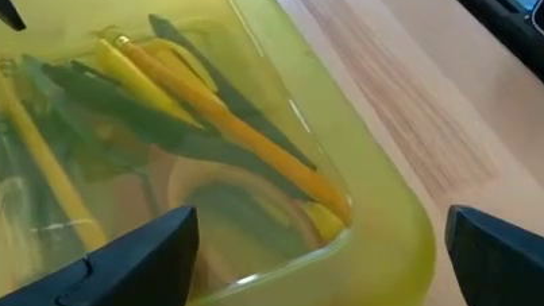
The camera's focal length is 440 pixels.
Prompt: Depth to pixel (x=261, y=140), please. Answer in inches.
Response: About 7.4 in.

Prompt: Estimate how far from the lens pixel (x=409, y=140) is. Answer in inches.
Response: About 7.5 in.

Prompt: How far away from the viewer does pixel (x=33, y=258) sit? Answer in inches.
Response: About 6.2 in.

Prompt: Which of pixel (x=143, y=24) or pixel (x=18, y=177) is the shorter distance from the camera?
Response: Pixel (x=18, y=177).

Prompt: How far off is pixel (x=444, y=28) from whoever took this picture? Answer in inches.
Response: About 9.4 in.

